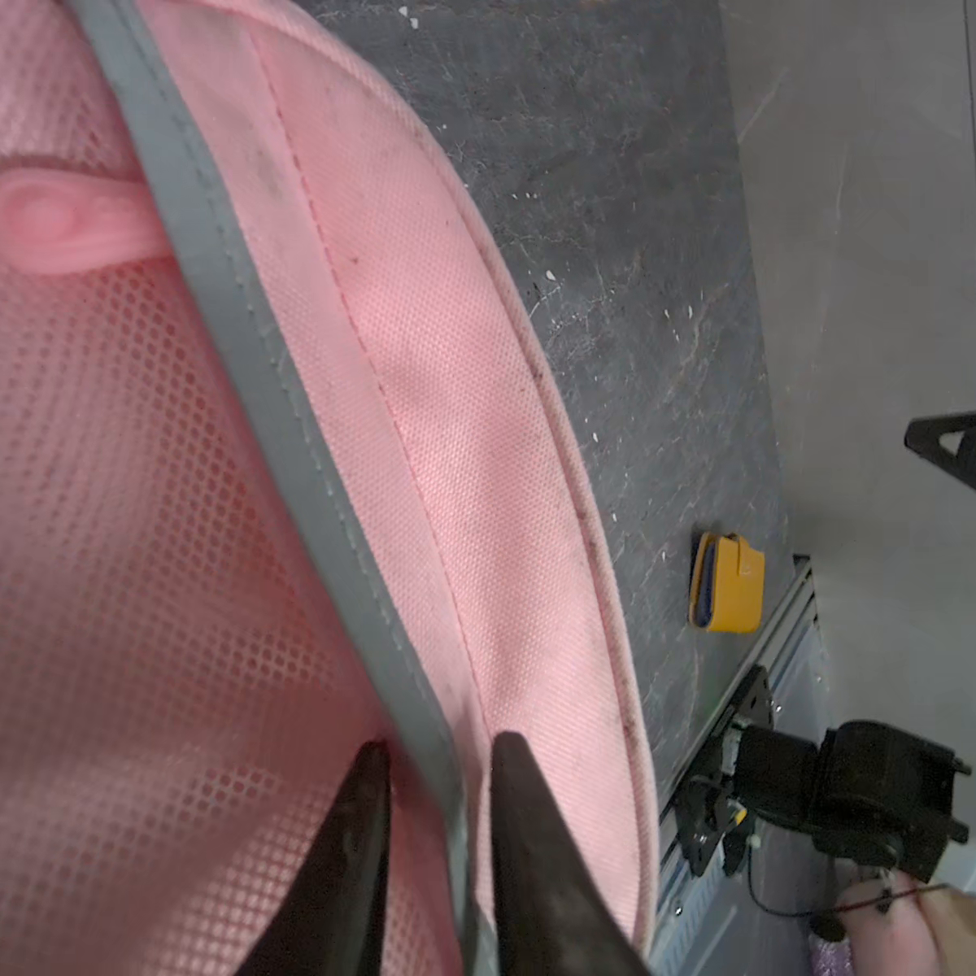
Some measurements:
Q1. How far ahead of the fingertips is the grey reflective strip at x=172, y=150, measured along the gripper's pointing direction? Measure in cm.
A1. 2.2 cm

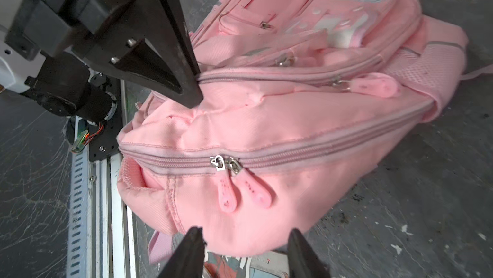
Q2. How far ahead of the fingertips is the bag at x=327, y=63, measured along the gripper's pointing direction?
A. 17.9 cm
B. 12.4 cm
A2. B.

